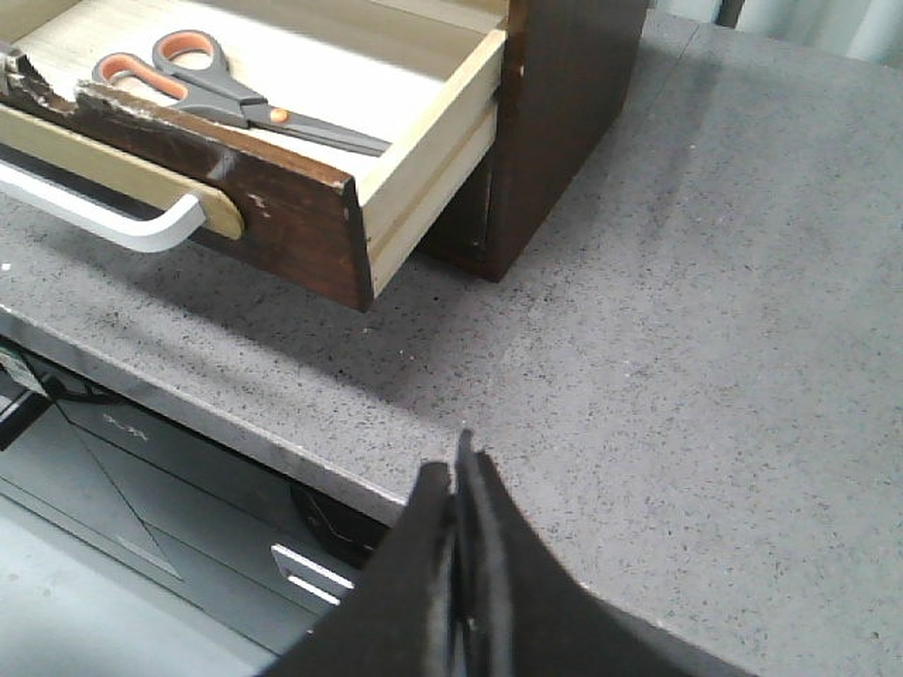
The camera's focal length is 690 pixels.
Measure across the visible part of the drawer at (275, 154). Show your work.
Physical size ~ 23.5 cm
Edges: (27, 154), (486, 154)
Apparent size = 486 - 27 = 459 px
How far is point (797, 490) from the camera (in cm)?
39.0
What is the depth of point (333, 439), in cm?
40.4
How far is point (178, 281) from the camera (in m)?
0.48
